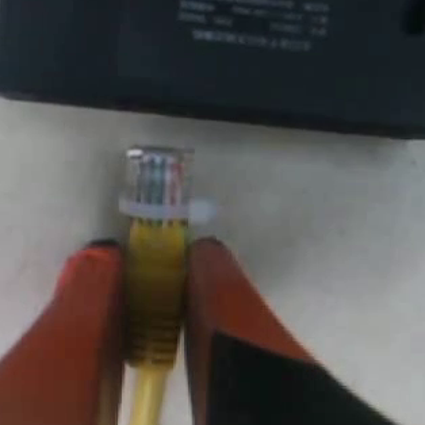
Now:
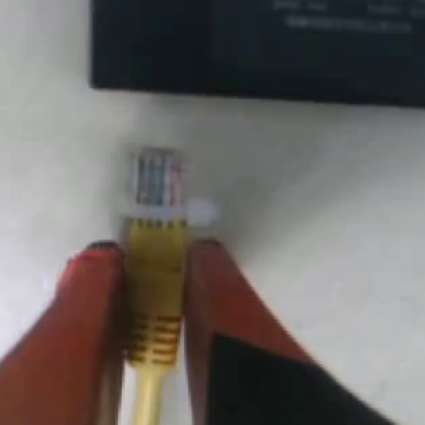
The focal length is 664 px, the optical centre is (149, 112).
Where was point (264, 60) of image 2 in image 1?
[171, 71]
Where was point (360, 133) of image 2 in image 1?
[273, 164]
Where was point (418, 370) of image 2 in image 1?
hidden
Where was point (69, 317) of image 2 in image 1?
on the gripper
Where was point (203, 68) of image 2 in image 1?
[111, 75]
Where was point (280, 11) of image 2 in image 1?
[187, 24]
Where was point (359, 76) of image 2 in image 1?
[263, 91]
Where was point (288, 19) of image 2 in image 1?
[194, 32]
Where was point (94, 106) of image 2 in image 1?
[6, 124]
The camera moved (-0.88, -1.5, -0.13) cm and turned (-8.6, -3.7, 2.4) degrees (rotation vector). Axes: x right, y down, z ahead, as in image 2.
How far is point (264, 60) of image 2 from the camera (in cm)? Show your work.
Same point in image 1: (171, 71)
Lens distortion: small
Without the rotation = (171, 71) rotated by (8.6, 3.7, -2.4) degrees = (211, -33)
Parallax in y = -33 - 60 = -93 px
Pixels from centre = -33 - 112 = -145 px
Depth = (focal length * move down - pixels from centre * move ahead) / parallax = (664 * (-1.5) - (-145) * (-0.13)) / (-93) = (-996 - 18.85) / (-93) = -1014.85 / (-93) = 10.9 cm
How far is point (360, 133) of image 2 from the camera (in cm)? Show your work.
Same point in image 1: (273, 164)
Lens distortion: small
Without the rotation = (273, 164) rotated by (8.6, 3.7, -2.4) degrees = (318, 58)
Parallax in y = 58 - 133 = -75 px
Pixels from centre = 58 - 112 = -54 px
Depth = (focal length * move down - pixels from centre * move ahead) / parallax = (664 * (-1.5) - (-54) * (-0.13)) / (-75) = (-996 - 7.02) / (-75) = -1003.02 / (-75) = 13.4 cm
